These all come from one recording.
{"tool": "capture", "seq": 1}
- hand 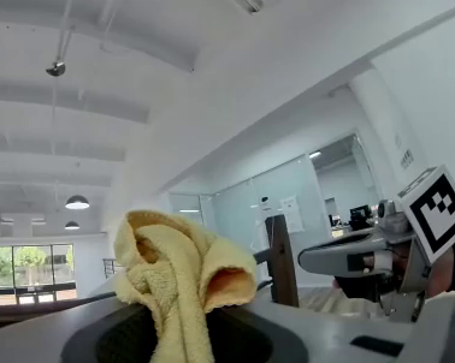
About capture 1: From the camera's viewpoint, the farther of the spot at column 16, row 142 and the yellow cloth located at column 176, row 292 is the spot at column 16, row 142.
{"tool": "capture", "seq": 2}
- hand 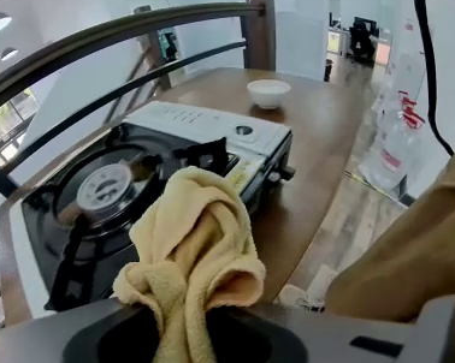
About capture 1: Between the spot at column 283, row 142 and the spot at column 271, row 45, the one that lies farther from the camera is the spot at column 283, row 142.
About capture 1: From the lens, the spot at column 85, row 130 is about 2.86 meters away.
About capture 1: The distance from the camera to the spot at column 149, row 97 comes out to 2.86 meters.
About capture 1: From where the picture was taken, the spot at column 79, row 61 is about 1.72 meters away.
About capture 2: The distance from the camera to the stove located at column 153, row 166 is 0.17 meters.
